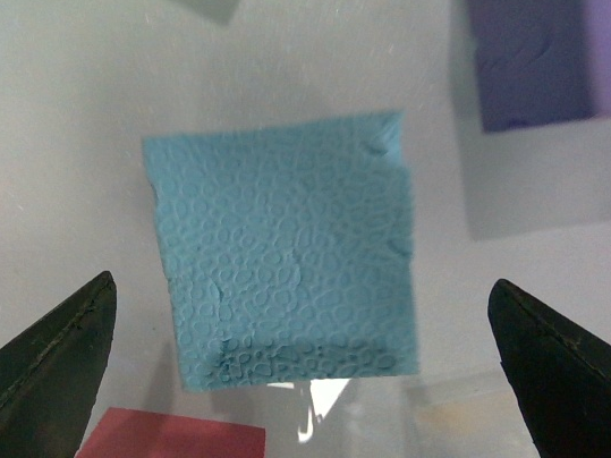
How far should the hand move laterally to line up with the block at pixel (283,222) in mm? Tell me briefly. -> 4 mm to the left.
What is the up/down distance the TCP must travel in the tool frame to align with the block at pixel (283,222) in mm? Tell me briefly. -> Around 9 mm up, I think.
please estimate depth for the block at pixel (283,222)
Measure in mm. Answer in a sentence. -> I'd estimate 109 mm.
